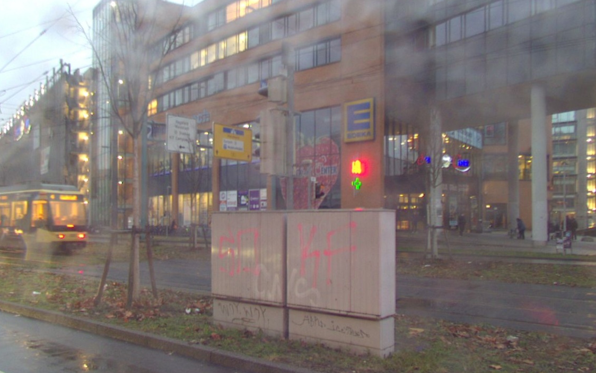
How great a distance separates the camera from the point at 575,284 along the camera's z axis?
1408 centimetres

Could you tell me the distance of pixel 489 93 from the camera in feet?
123

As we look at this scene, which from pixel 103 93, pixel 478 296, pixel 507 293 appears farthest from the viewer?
pixel 507 293

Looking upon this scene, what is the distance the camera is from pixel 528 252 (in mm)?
29282

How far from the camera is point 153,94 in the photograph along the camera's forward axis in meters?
8.22

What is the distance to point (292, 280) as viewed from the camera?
5.93 meters

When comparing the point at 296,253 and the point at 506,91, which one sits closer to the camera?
the point at 296,253

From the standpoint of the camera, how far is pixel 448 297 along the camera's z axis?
1084 cm

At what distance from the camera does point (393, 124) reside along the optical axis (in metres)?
45.8

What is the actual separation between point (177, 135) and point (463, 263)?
56.9 ft

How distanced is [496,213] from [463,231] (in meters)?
31.0

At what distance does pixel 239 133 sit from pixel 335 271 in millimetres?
29178

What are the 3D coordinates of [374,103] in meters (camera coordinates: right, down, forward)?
(5.43, -5.90, 40.25)

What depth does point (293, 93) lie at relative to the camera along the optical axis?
9.34 meters

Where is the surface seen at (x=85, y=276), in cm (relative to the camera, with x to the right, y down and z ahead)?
(-617, 253, 1468)

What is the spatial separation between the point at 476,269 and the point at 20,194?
20.2m

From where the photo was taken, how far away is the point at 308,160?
9182mm

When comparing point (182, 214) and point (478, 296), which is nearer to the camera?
point (478, 296)

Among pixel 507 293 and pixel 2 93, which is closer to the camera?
pixel 507 293

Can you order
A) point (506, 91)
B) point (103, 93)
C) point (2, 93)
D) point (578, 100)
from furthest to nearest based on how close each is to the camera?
1. point (578, 100)
2. point (506, 91)
3. point (2, 93)
4. point (103, 93)

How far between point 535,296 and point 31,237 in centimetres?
2064

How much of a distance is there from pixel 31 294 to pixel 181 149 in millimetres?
21044

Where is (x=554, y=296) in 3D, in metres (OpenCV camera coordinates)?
(5.43, 2.31, 12.08)
